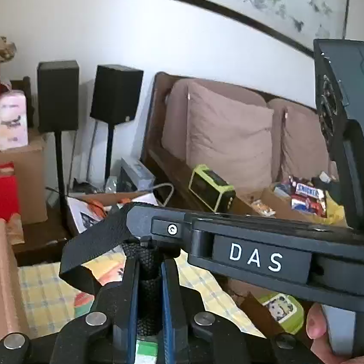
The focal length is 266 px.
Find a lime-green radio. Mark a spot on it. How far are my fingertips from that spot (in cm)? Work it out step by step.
Where the fingertips would meet: at (148, 269), depth: about 13.1 cm
Lime-green radio: at (212, 187), depth: about 75.6 cm
Ahead = object depth - fingertip depth = 75.6 - 13.1 = 62.5 cm
Right of the fingertips: about 18.5 cm
Down from the fingertips: about -7.1 cm
Straight-line distance = sqrt(ahead^2 + right^2 + down^2) = sqrt(62.5^2 + 18.5^2 + (-7.1)^2) = 65.6 cm
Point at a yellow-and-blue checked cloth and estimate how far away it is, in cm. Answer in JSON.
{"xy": [47, 292], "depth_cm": 41.7}
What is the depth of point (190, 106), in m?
1.06
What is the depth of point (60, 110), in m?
0.80
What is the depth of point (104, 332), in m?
0.07
